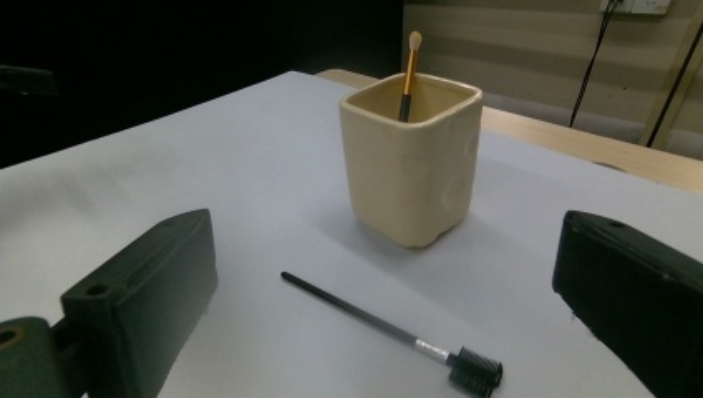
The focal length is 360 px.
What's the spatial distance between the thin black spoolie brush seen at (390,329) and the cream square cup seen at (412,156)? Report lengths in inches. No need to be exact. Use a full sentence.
The thin black spoolie brush seen at (390,329) and the cream square cup seen at (412,156) are 4 in apart.
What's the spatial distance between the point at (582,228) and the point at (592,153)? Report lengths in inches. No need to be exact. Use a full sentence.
The point at (582,228) and the point at (592,153) are 16 in apart.
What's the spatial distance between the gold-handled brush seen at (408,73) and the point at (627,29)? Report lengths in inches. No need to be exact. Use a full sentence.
The gold-handled brush seen at (408,73) and the point at (627,29) are 49 in apart.
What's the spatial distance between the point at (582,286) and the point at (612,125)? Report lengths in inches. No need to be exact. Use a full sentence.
The point at (582,286) and the point at (612,125) are 60 in apart.
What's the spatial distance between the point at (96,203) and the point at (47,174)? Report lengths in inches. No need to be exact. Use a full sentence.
The point at (96,203) and the point at (47,174) are 5 in apart.
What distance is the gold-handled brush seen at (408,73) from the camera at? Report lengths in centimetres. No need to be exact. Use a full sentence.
In camera coordinates, the gold-handled brush seen at (408,73) has a depth of 29 cm.
